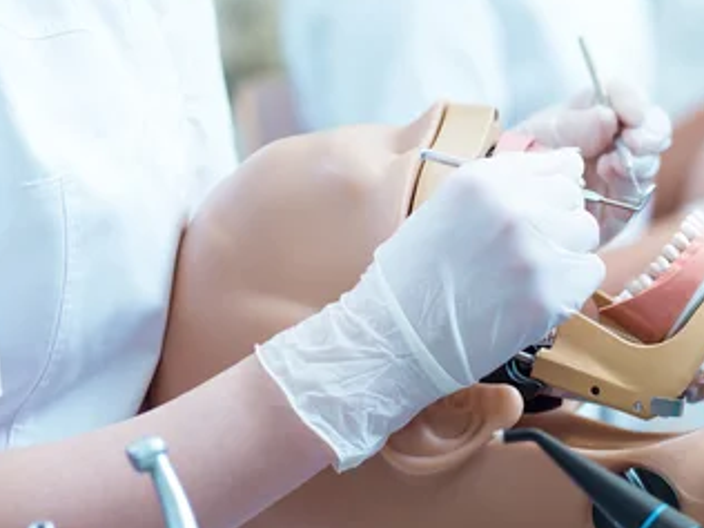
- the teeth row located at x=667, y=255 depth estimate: 109 centimetres
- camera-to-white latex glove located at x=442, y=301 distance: 99 centimetres
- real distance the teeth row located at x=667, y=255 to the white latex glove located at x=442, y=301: 14 centimetres
